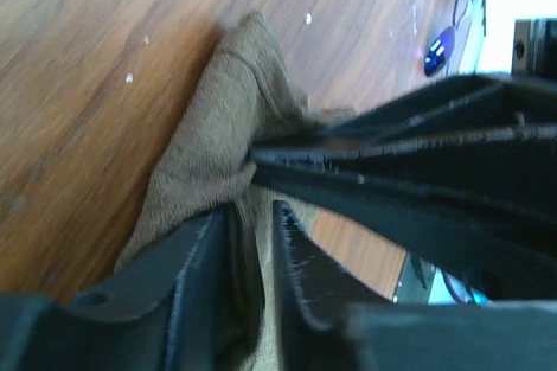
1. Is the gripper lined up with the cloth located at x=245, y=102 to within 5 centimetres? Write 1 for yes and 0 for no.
1
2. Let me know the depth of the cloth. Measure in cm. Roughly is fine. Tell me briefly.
About 14 centimetres.
